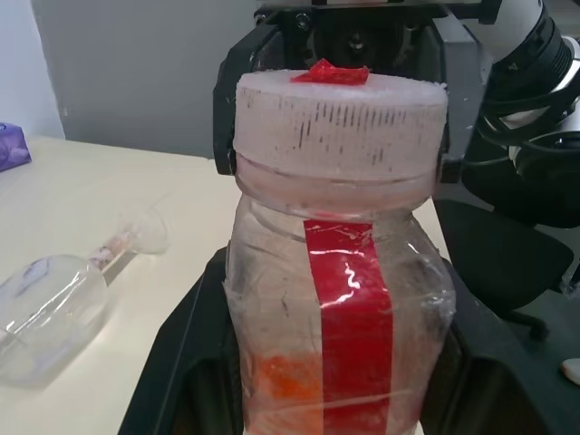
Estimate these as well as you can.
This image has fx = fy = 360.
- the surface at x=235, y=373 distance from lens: 6.4 cm
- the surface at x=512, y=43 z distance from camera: 20.9 cm
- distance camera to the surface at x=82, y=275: 27.5 cm
